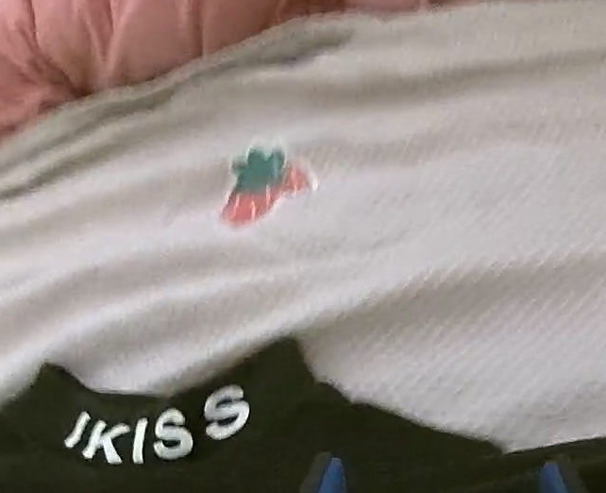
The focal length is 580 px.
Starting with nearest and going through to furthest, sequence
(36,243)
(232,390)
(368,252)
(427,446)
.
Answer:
(427,446)
(232,390)
(368,252)
(36,243)

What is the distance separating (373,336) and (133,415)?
0.108 m

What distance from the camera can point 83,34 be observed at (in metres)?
0.422

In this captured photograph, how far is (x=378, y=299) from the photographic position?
0.733ft

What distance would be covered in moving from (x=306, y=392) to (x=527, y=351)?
0.081 meters

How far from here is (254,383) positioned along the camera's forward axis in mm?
220

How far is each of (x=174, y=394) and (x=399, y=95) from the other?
21.0cm

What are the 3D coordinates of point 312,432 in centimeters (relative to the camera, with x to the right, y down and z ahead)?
(0.2, 6.4, 19.6)

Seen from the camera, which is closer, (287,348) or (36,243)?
(287,348)

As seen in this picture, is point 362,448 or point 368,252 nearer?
point 362,448

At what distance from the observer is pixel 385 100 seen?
1.101ft

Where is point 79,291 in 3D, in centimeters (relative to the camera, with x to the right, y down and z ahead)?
(-12.9, 2.1, 31.6)

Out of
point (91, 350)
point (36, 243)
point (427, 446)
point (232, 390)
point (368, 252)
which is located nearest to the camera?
point (427, 446)

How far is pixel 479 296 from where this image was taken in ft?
0.690

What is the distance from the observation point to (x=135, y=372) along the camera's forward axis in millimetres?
258

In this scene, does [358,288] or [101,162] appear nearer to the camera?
[358,288]

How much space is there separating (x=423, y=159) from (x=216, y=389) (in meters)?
0.153

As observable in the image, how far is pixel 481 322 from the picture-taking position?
0.205 metres

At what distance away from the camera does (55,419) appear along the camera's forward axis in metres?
0.250

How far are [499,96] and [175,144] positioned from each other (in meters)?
0.214

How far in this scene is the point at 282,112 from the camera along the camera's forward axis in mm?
362

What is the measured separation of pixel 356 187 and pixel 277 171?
56 millimetres

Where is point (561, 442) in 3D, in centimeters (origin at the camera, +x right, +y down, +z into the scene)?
(8.0, 6.2, 16.2)
